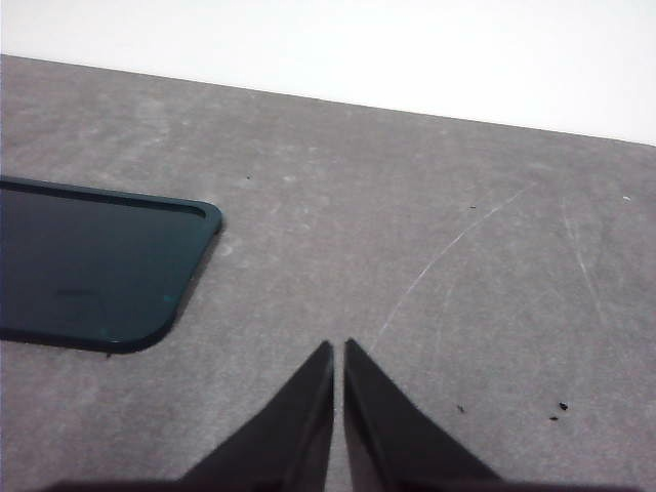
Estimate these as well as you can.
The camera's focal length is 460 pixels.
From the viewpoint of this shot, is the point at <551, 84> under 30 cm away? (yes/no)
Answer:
No
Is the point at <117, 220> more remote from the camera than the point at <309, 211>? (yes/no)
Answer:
No
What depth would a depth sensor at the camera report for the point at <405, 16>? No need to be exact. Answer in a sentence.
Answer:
From the lens, the point at <405, 16> is about 62 cm away.
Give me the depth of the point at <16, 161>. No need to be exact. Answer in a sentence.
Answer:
The photo places the point at <16, 161> at a depth of 42 cm.
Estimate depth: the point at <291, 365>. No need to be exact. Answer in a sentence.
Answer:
The point at <291, 365> sits 26 cm from the camera.
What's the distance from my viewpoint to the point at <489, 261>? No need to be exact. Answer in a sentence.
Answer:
Seen from the camera, the point at <489, 261> lies at a depth of 38 cm.
